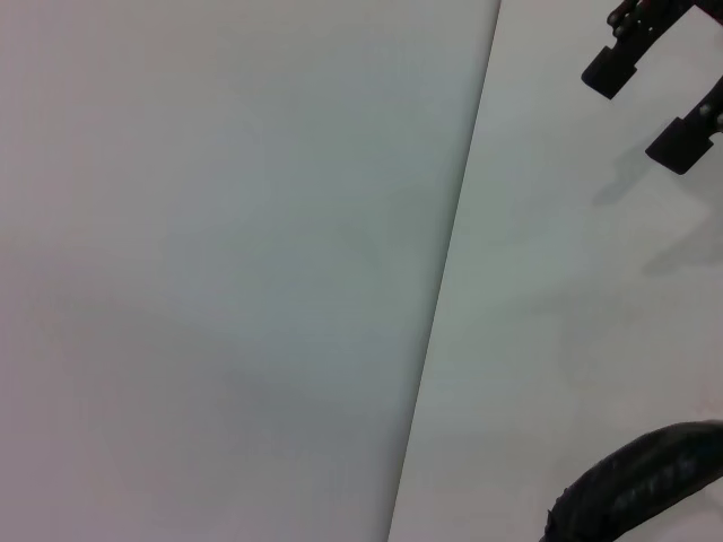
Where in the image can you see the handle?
(633, 488)

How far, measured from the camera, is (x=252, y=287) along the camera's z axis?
36.8 cm

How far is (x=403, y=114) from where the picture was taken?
0.481 metres

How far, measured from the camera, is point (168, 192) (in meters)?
0.335

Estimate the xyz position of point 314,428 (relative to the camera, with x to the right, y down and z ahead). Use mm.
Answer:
(-22, 87, 389)

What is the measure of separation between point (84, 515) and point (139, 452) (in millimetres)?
34

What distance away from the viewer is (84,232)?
0.990ft

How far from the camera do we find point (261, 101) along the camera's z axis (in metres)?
0.385

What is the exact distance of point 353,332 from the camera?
421 mm

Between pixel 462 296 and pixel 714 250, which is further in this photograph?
pixel 462 296

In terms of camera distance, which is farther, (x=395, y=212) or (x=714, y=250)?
(x=395, y=212)

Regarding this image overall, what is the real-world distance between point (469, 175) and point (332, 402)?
0.668ft

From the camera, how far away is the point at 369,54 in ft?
1.506

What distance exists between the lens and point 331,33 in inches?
17.01

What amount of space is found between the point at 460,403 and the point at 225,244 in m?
0.169

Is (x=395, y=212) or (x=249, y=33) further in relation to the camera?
(x=395, y=212)

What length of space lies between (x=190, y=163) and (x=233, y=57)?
6.9 centimetres

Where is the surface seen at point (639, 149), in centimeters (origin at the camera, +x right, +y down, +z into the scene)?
(17.2, -7.5, 41.7)
